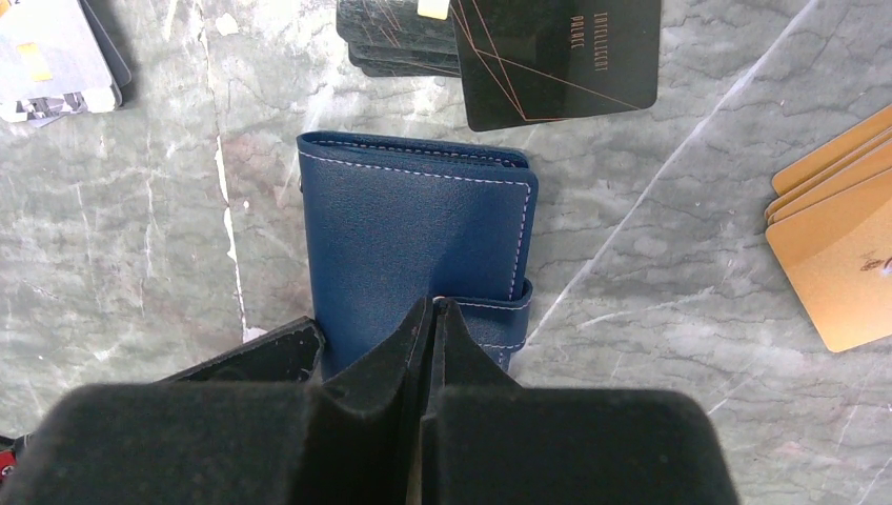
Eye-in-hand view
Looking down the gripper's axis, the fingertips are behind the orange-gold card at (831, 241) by 0.006 m.
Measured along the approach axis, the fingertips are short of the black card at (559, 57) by 0.039 m.
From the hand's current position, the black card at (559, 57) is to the right.
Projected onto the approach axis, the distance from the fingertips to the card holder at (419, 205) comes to 0.022 m.
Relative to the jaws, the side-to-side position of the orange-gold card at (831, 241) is 0.117 m to the right.
